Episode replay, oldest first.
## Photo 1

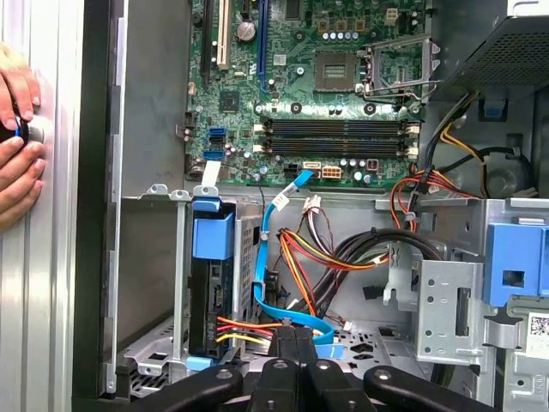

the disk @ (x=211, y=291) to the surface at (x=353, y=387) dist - 143 mm
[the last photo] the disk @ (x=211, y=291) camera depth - 228 mm
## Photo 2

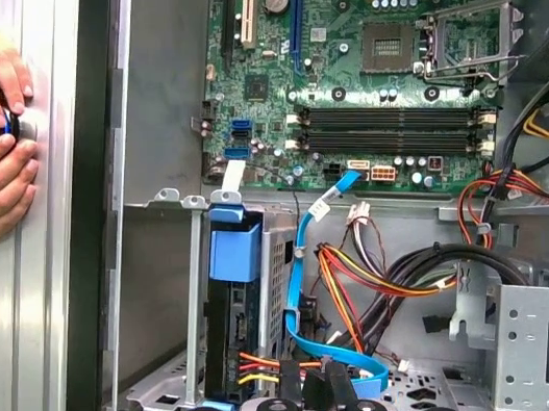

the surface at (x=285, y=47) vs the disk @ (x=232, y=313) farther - the surface at (x=285, y=47)
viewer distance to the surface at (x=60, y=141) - 431 mm
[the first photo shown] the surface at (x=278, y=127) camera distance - 350 mm
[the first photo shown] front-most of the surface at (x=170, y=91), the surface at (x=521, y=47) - the surface at (x=521, y=47)
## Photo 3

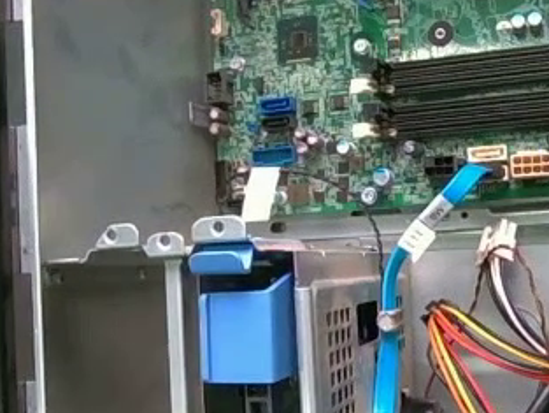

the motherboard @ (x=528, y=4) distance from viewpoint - 308 mm
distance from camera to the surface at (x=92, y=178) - 286 mm
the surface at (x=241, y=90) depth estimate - 365 mm
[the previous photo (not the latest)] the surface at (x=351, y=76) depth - 346 mm
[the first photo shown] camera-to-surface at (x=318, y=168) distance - 345 mm
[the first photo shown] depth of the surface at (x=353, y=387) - 101 mm
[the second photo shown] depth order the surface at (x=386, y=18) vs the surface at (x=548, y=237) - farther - the surface at (x=386, y=18)
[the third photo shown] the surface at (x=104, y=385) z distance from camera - 276 mm
